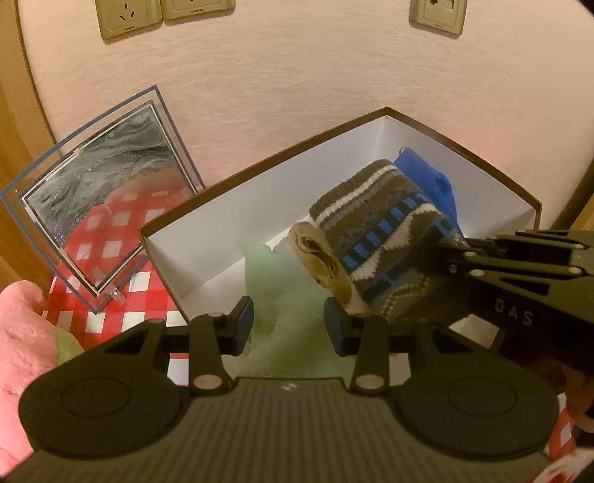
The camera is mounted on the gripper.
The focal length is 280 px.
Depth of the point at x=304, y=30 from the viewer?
Depth: 26.0 centimeters.
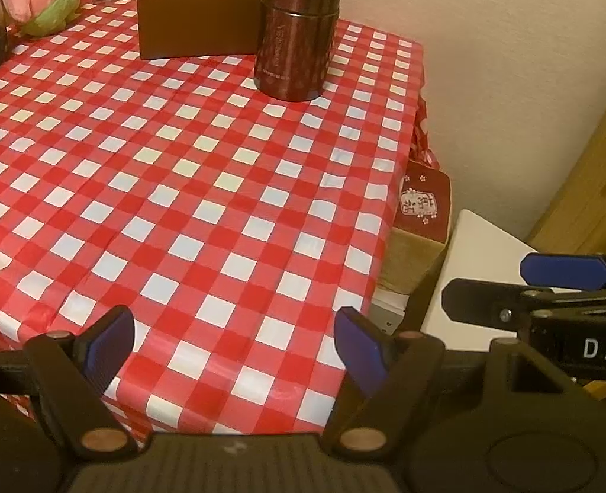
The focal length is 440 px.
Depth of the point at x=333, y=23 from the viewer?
Depth: 56.6 centimeters.
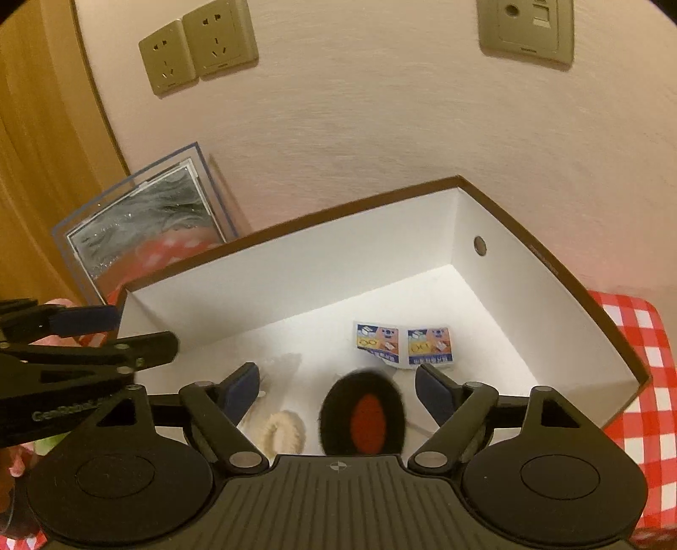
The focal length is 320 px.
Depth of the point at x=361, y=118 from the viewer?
Depth: 26.7 centimeters.
